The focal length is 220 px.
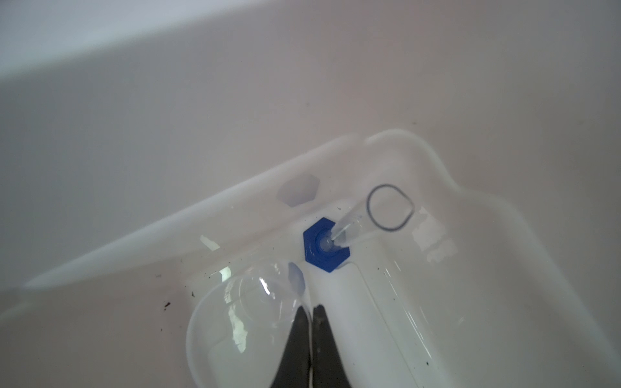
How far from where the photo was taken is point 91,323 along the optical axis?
163 millimetres

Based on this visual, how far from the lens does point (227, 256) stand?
7.19 inches

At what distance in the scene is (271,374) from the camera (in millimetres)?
166

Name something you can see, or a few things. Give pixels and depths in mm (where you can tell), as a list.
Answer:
- blue-based cylinder (324, 246): 188 mm
- clear vessel (235, 319)

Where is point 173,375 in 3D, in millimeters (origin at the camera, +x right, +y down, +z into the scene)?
(-100, 126, 160)

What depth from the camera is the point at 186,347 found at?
0.16 m

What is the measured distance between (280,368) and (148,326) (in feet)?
0.53

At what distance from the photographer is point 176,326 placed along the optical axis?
16.7cm

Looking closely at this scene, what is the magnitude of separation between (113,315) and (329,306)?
16.7 cm

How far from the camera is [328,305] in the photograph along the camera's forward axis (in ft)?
0.59

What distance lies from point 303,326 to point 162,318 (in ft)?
0.49

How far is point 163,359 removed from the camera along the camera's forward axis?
0.16 meters

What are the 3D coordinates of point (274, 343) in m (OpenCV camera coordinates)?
(-0.027, 0.110, 0.171)

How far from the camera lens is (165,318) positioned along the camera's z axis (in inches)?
6.58

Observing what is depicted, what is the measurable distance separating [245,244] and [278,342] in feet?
0.25
